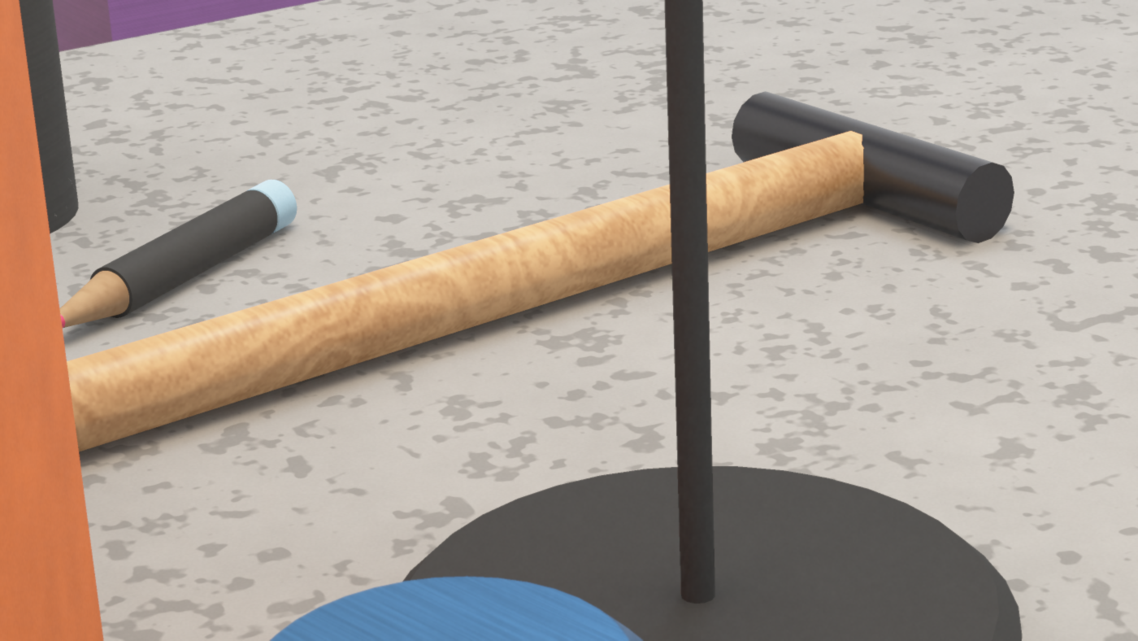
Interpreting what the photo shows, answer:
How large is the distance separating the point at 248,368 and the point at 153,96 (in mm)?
329

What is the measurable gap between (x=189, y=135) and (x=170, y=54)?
4.73 inches

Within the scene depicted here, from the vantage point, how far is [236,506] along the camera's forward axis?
0.62 meters

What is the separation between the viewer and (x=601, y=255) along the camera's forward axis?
0.74 meters

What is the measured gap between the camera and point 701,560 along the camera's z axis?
0.52m

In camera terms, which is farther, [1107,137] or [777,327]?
[1107,137]

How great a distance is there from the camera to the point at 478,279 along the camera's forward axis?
2.334 feet

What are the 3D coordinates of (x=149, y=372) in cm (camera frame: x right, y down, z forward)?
(-11.4, 1.4, 65.3)

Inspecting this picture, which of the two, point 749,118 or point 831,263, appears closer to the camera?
point 831,263

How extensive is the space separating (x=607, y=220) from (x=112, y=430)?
0.17 meters

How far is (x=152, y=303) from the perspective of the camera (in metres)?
0.76

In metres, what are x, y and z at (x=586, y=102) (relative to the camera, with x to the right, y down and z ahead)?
(0.007, -0.086, 0.938)

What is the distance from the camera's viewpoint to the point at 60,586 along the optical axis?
0.48 meters

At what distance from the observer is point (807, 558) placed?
54.4cm

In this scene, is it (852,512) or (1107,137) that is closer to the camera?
(852,512)

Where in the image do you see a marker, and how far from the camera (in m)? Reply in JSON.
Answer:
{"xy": [181, 254], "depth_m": 0.761}

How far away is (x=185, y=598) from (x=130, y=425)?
89 millimetres

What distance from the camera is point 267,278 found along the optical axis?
774 millimetres
